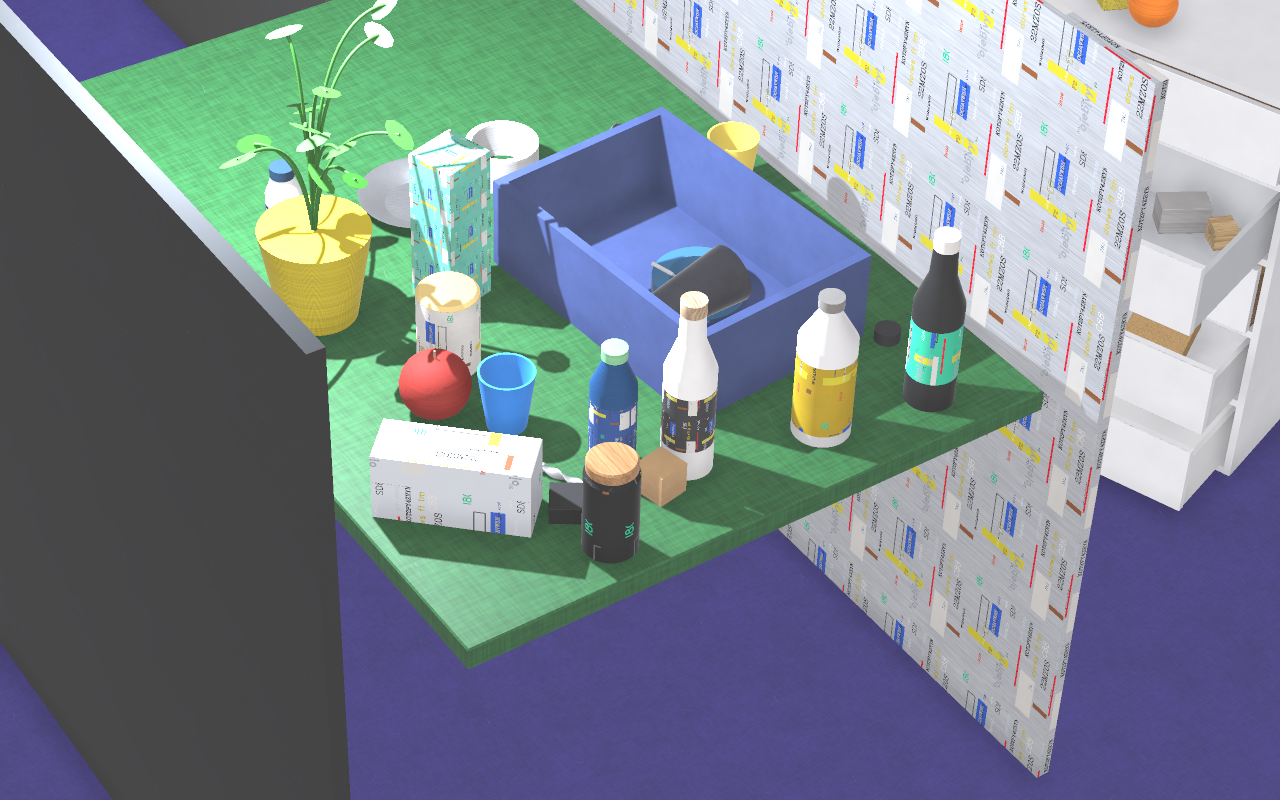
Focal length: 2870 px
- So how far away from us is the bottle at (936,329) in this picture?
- ~3.20 m
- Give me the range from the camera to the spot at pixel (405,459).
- ~3.06 m
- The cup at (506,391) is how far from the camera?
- ~3.17 m
